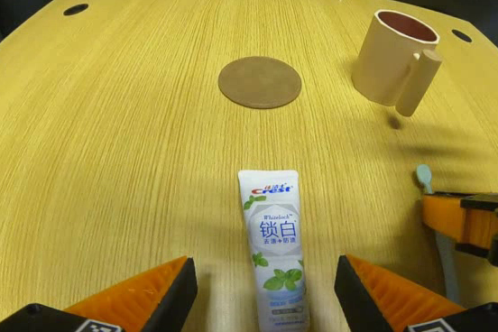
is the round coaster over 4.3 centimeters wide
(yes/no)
yes
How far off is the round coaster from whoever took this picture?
~30.5 centimeters
